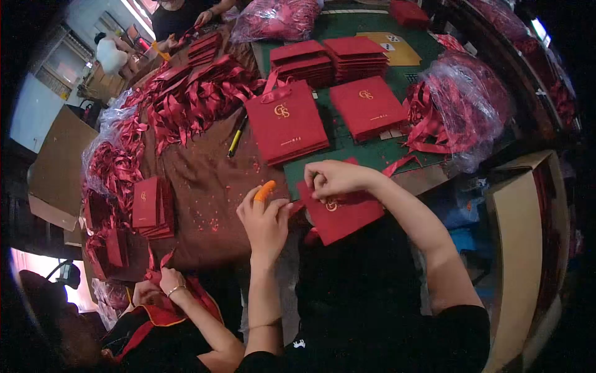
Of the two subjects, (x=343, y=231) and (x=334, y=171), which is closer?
(x=334, y=171)

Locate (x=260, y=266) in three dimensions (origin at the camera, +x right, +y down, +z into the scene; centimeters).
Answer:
(-6.9, 14.7, 32.6)

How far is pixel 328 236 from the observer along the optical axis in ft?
1.195

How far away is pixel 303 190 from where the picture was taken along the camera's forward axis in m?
0.391

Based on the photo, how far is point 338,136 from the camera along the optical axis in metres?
0.412

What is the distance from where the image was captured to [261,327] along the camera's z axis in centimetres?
31.2

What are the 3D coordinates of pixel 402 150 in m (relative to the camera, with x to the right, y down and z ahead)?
(0.238, -0.084, 0.382)

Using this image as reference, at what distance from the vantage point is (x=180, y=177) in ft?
1.547

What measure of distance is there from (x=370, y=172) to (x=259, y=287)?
0.299 m

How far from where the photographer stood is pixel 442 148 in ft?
1.175

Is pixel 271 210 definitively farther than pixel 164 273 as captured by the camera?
No

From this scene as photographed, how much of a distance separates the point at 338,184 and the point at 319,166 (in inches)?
2.09

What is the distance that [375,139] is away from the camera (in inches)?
15.81

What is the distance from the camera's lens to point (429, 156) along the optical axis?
36.6 centimetres

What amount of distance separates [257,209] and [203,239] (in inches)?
8.84

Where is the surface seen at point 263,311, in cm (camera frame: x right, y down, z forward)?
(-7.2, 25.9, 33.2)

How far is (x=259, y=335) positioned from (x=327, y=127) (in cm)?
47.6

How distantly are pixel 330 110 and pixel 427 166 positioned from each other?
0.872ft

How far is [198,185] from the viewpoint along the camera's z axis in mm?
458

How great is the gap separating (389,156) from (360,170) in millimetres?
124
